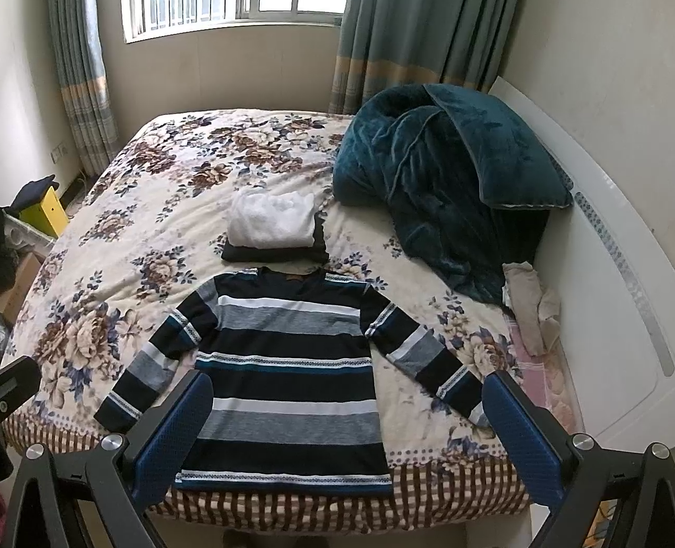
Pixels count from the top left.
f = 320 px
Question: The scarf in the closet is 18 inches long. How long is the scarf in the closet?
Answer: The scarf in the closet is 18 inches long.

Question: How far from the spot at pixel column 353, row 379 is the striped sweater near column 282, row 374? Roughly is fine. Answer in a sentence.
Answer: The actual distance between the striped sweater near column 282, row 374 and the spot at pixel column 353, row 379 is close to 18 centimetres.

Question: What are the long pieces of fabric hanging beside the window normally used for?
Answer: Blocking light and giving privacy.

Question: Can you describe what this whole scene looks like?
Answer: This is a bedroom with a large bed covered in a floral sheet, and a striped long-sleeved top is laid out flat near the edge. Behind the top is a small stack of folded white and black fabric, and a teal blanket and pillow are heaped by the white headboard. A window with patterned curtains is at the far end, and dark gripper jaws with blue pads reach in from the bottom.

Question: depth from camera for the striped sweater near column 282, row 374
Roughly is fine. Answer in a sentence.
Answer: Along the camera's viewing axis, the striped sweater near column 282, row 374 is 77 centimetres out.

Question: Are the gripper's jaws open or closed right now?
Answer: The gripper's jaws are open, with a wide gap between them.

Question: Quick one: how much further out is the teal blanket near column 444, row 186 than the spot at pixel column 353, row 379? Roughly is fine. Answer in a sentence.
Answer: The depth of the teal blanket near column 444, row 186 exceeds that of the spot at pixel column 353, row 379 by 21 centimetres.

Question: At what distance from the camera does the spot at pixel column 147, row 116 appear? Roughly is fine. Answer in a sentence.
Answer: The distance from the camera to the spot at pixel column 147, row 116 comes out to 163 centimetres.

